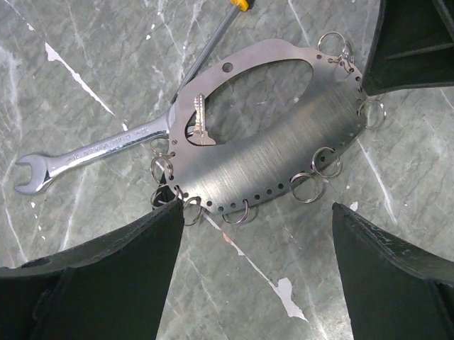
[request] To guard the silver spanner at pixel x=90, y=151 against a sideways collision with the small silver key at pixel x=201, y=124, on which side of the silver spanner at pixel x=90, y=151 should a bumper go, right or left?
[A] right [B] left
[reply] A
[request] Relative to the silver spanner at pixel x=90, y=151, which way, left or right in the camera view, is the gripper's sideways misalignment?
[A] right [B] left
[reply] A
